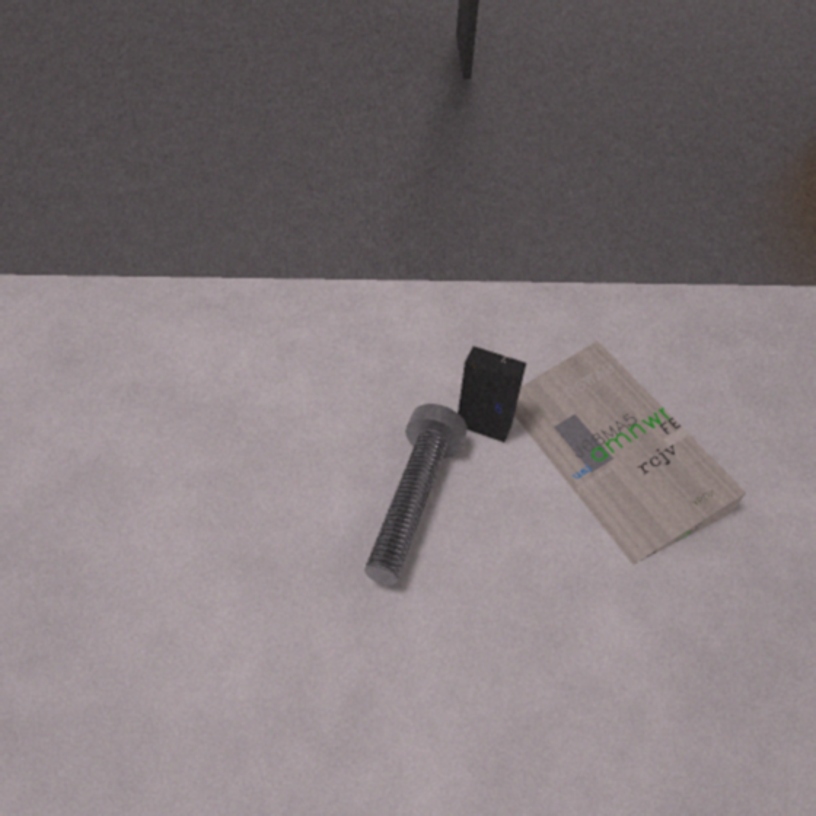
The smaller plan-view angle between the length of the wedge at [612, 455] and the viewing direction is 30°.
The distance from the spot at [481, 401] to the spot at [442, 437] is 4cm.
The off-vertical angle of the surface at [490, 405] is 0°.
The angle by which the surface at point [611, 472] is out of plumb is 73°.
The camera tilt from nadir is 40°.
